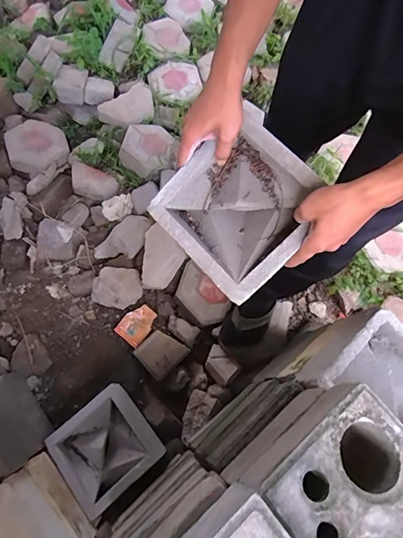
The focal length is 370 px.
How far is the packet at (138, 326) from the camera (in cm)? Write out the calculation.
Endpoints: (150, 308), (124, 340)
Actual size ≈ 12.0 cm
Size in pixels = √((150 - 124)² + (340 - 308)²) = 41 px
Distance = focal length · actual size / size in pixels = 370 · 12.0 / 41 = 108.3 cm
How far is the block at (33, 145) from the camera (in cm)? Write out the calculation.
Endpoints: (8, 157), (65, 134)
Actual size ≈ 21.3 cm
Size in pixels = √((65 - 8)² + (157 - 134)²) = 61 px
Distance = focal length · actual size / size in pixels = 370 · 21.3 / 61 = 129.2 cm
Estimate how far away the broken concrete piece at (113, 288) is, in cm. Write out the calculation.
Endpoints: (91, 290), (143, 290)
Actual size ≈ 15.1 cm
Size in pixels = 143 - 91 = 52 px
Distance = focal length · actual size / size in pixels = 370 · 15.1 / 52 = 107.4 cm
